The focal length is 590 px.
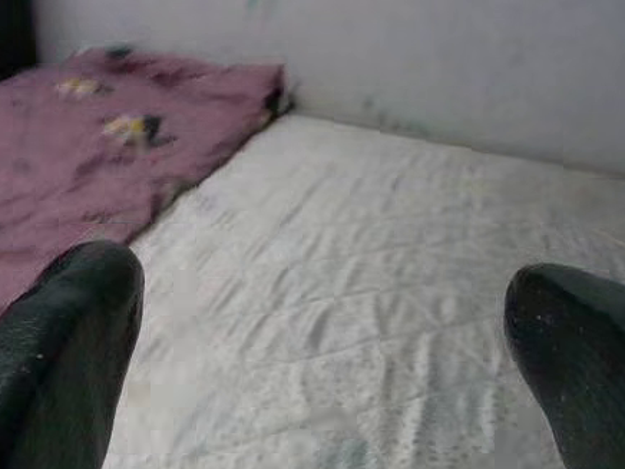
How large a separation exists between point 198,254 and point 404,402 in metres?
0.364

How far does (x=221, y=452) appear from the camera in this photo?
1.717 feet

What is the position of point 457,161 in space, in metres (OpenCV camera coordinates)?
(0.310, -0.155, 1.254)

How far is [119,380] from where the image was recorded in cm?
9.4

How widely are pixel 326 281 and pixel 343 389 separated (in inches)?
7.99

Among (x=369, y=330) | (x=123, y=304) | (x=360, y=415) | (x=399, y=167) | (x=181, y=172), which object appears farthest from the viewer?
(x=399, y=167)

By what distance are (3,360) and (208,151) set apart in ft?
3.498

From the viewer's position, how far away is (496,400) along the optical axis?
0.623 m

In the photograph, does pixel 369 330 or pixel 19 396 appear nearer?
pixel 19 396

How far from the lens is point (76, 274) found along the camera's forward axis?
3.24 inches

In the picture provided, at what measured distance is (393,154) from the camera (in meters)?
1.249

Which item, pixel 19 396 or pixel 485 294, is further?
pixel 485 294

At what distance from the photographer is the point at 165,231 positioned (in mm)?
861

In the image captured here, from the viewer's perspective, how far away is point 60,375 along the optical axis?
0.065 m

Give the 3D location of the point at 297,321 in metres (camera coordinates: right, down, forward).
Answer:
(-0.018, 0.106, 0.705)

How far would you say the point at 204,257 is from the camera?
31.93 inches

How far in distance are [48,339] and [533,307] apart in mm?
73

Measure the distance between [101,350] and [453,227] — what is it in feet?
3.055

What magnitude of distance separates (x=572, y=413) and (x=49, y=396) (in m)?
0.069

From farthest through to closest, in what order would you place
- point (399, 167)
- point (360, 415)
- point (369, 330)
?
point (399, 167) → point (369, 330) → point (360, 415)

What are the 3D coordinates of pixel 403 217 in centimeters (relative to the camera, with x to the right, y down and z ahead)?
(15.3, -2.8, 98.5)

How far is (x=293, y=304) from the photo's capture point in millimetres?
733

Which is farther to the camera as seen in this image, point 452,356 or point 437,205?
point 437,205
